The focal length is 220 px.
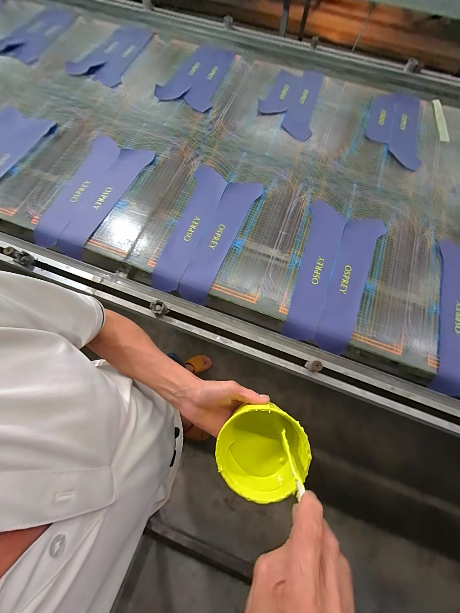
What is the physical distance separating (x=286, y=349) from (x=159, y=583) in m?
1.155

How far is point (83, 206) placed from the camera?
0.644m

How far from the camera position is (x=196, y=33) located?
951 millimetres

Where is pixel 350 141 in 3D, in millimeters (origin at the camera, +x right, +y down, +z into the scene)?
(401, -548, 717)

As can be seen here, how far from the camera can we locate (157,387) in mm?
331

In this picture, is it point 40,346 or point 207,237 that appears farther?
point 207,237

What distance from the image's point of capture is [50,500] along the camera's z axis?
15.3 centimetres

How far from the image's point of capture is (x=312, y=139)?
28.40 inches

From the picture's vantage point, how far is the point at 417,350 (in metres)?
0.535

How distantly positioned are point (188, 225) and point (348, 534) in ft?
4.782

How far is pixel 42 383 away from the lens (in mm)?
181

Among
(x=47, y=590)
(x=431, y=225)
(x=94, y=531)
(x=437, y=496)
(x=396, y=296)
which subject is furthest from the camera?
(x=437, y=496)

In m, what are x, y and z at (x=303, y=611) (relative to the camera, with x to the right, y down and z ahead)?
(0.048, 0.200, 0.141)

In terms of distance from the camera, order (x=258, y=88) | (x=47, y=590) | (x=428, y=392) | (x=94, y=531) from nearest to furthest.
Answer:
(x=47, y=590), (x=94, y=531), (x=428, y=392), (x=258, y=88)

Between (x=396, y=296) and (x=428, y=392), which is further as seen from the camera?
(x=396, y=296)

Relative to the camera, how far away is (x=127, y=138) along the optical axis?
75.5 cm

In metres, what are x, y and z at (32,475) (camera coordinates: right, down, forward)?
(-0.134, 0.115, 0.147)

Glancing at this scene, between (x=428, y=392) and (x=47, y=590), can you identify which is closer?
(x=47, y=590)

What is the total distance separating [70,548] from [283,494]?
221 mm

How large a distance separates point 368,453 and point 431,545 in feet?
1.286

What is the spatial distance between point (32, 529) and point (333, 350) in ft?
1.833

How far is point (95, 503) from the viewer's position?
0.186 meters

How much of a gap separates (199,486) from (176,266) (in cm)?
106.7
